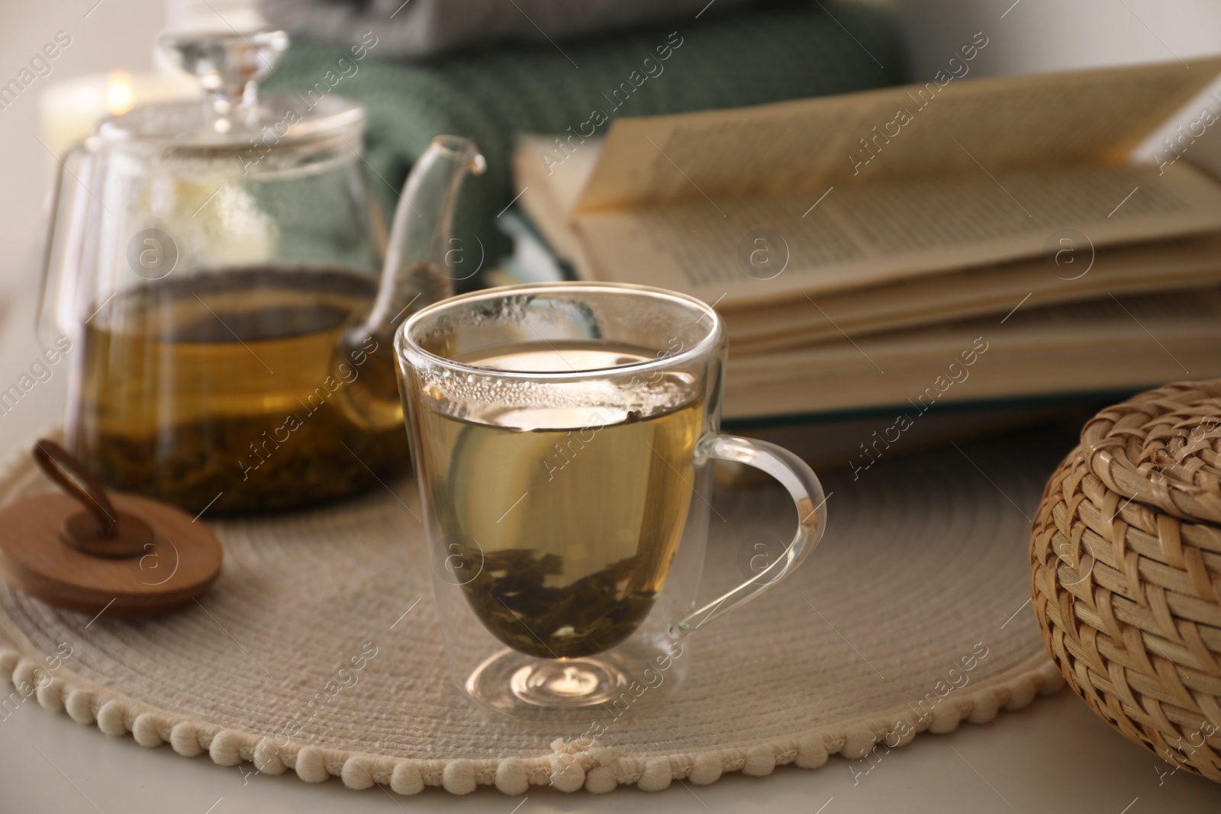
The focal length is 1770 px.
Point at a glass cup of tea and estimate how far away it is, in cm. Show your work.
Location: (575, 488)
Edges: (557, 283), (597, 704)
Apparent size = √((597 - 557)² + (704 - 283)²) = 423 px
True size ≈ 11.4 cm
Distance = focal length × true size / apparent size = 1770 × 11.4 / 423 = 47.7 cm
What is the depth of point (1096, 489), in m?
0.438
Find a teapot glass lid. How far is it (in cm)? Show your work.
Location: (232, 99)
Edges: (103, 121), (357, 104)
Apparent size = √((357 - 103)² + (121 - 104)²) = 255 px
True size ≈ 8.3 cm
Distance = focal length × true size / apparent size = 1770 × 8.3 / 255 = 57.6 cm
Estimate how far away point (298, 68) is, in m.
0.771
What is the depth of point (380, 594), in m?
0.537
